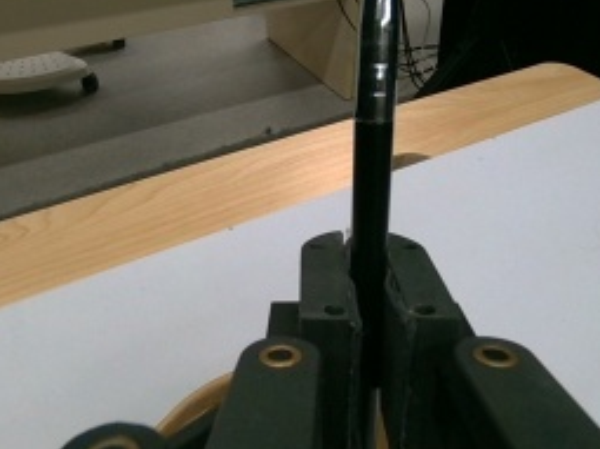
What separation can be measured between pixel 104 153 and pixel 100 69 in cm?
55.0

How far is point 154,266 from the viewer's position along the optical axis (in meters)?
0.27

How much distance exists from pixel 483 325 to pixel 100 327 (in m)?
0.18

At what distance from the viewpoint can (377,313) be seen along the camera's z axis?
0.09 metres

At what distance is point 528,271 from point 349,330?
0.22 meters

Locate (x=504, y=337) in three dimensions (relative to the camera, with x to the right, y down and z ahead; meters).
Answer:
(0.095, 0.053, 0.234)

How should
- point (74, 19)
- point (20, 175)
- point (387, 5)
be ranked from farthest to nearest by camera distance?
1. point (20, 175)
2. point (74, 19)
3. point (387, 5)

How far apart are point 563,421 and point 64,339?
22.5 cm

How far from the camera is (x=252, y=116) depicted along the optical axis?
5.218 feet

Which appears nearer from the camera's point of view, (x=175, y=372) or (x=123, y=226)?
(x=175, y=372)

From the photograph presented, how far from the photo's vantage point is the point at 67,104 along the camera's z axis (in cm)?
164.5

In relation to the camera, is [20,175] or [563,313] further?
[20,175]

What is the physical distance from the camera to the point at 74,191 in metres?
1.31

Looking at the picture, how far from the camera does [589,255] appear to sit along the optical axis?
274mm

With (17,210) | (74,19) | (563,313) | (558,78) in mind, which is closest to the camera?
(563,313)

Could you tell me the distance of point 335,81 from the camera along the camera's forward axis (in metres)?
1.68

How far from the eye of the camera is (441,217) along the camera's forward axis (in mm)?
297

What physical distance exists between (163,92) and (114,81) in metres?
0.20

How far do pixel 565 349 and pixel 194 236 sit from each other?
0.690ft

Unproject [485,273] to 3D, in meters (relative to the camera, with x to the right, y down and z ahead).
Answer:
(0.097, 0.026, 0.264)

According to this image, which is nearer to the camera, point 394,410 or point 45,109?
point 394,410

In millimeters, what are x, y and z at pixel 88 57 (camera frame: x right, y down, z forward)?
(-779, -613, 1911)

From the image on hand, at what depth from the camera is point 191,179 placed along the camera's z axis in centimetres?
35.8
